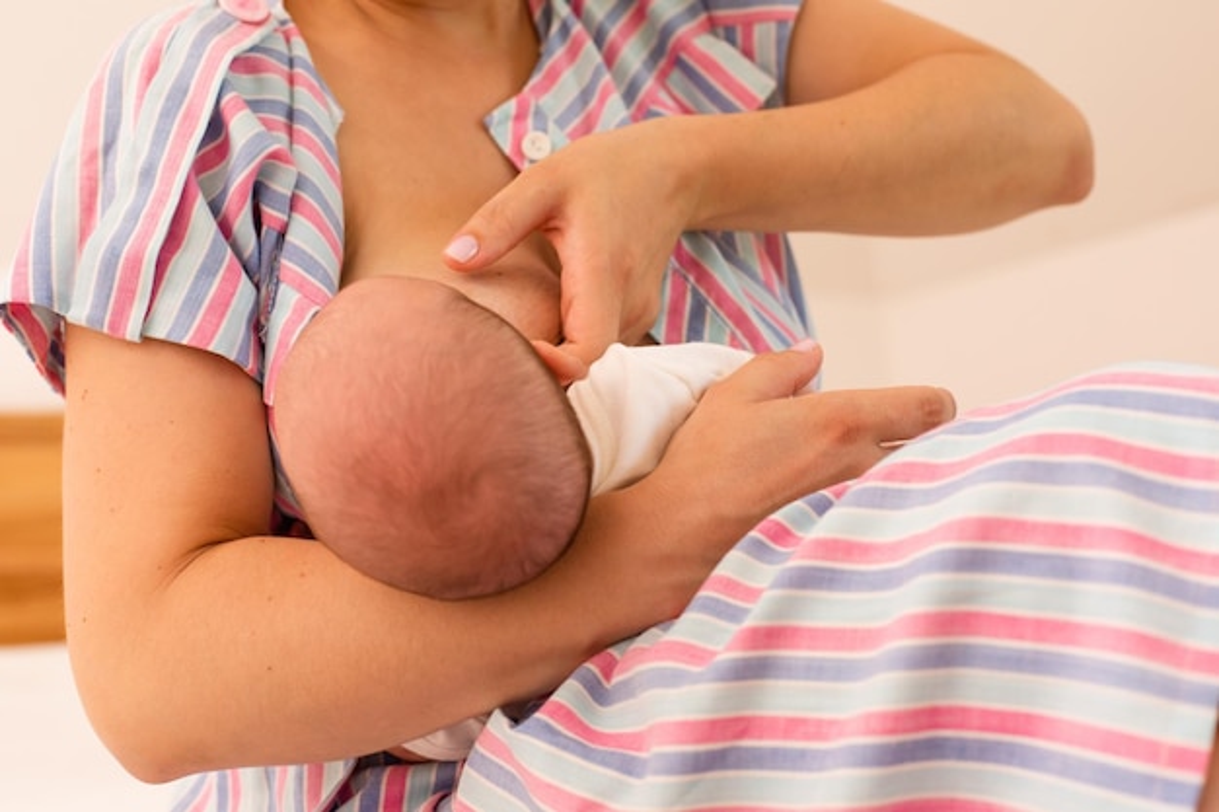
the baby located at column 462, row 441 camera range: 32.6 inches
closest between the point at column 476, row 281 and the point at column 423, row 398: The point at column 423, row 398
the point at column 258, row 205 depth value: 38.0 inches
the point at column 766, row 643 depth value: 30.4 inches
